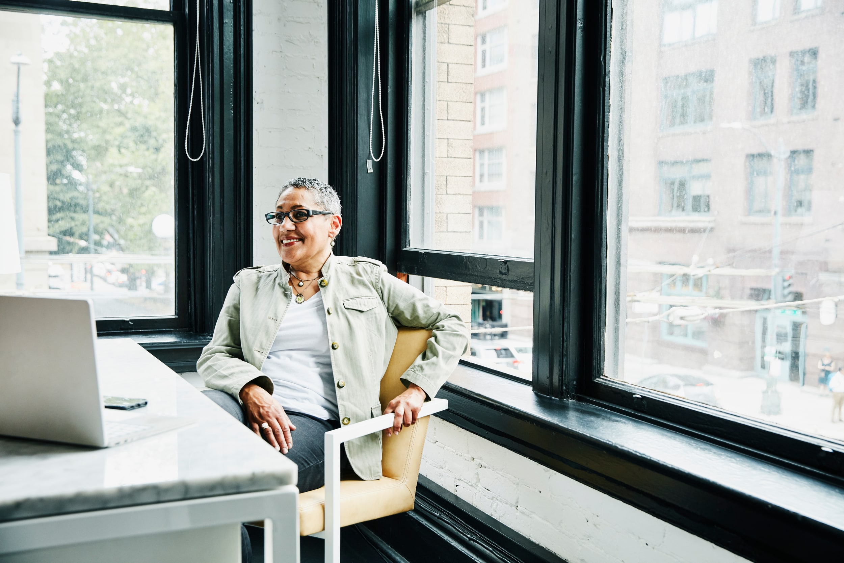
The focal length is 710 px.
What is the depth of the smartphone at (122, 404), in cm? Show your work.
Opposite edges: (103, 401), (146, 404)
Real size across the view ~ 8.7 cm
Apparent size = sqrt((146 - 103)**2 + (404 - 401)**2) = 43 px
Depth = focal length * real size / apparent size = 710 * 8.7 / 43 = 143.7 cm
